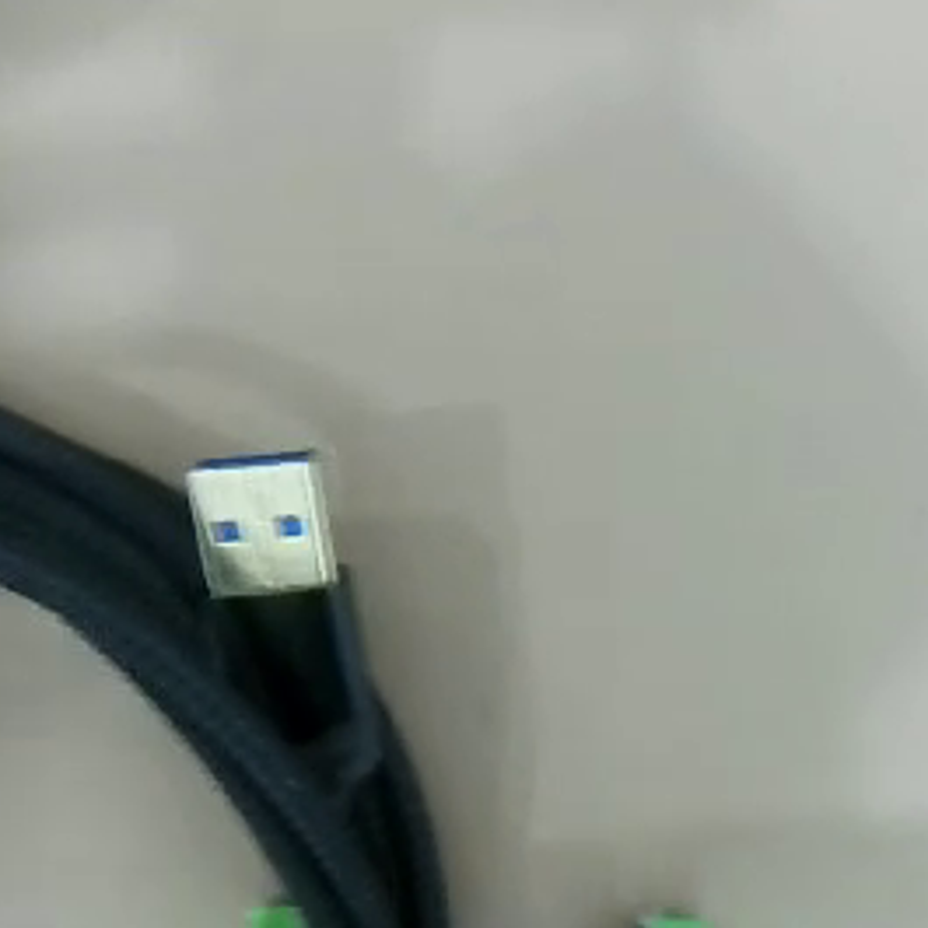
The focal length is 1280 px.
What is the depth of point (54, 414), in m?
0.122
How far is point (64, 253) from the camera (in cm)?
11.5
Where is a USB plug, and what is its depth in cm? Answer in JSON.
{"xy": [260, 506], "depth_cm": 12.0}
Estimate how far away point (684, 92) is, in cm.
11.7
